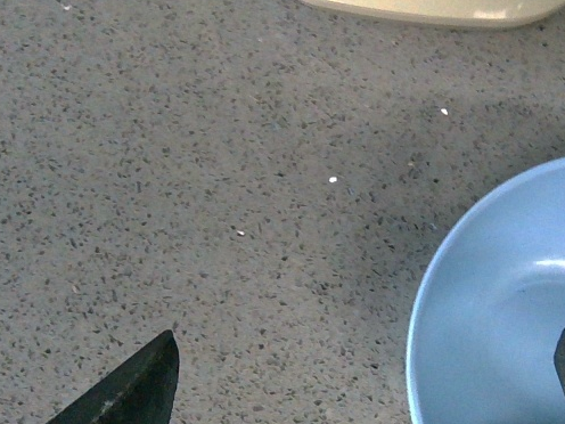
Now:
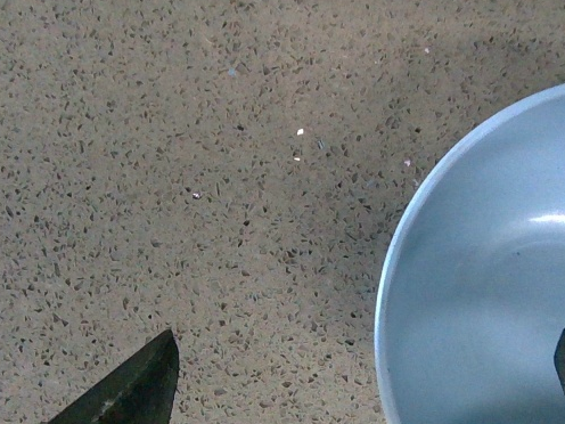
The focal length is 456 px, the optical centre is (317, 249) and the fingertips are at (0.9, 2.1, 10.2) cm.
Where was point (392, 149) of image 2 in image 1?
[413, 197]
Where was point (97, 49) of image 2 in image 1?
[155, 102]
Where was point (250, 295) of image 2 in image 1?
[286, 322]
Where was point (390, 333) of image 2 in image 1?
[419, 353]
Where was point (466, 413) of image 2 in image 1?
out of view
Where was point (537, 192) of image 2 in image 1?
[540, 239]
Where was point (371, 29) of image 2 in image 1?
[396, 91]
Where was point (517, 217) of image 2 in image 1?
[523, 260]
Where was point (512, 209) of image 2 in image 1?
[518, 253]
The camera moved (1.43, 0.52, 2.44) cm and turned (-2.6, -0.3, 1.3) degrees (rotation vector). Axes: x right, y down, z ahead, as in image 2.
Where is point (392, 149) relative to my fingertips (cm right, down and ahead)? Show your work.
Match in image 1: (413, 197)
Lens distortion: small
Corrected for the turn = (413, 197) rotated by (2.6, 0.3, -1.3) degrees = (415, 174)
Disparity in y = 174 - 149 = 25 px
Pixels from centre = 174 - 249 = -75 px
Depth = (focal length * move down - pixels from centre * move ahead) / disparity = (456 * 0.52 - (-75) * 2.44) / 25 = (237.12 - (-183)) / 25 = 420.12 / 25 = 16.8 cm
Right of the camera = (x - centre x) * depth / focal length = (392 - 317) * 16.8 / 456 = 2.8 cm
Down from the camera = (y - centre y) * depth / focal length = (149 - 249) * 16.8 / 456 = -3.7 cm
From the fingertips = (right, down, depth) - fingertips = (2.8, -3.7, 16.8) - (0.9, 2.1, 10.2) = (1.9, -5.8, 6.6) cm
Between the fingers? no
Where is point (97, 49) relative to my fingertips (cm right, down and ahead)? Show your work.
Match in image 1: (155, 102)
Lens distortion: small
Corrected for the turn = (155, 102) rotated by (2.6, 0.3, -1.3) degrees = (152, 83)
Disparity in x = 152 - 97 = 55 px
Pixels from centre = 152 - 317 = -165 px
Depth = (focal length * move right - pixels from centre * move ahead) / disparity = (456 * 1.43 - (-165) * 2.44) / 55 = (652.08 - (-402.6)) / 55 = 1054.68 / 55 = 19.2 cm
Right of the camera: about -9.4 cm
Down from the camera: about -8.6 cm
From the fingertips = (right, down, depth) - fingertips = (-9.4, -8.6, 19.2) - (0.9, 2.1, 10.2) = (-10.3, -10.7, 9.0) cm
Between the fingers? no
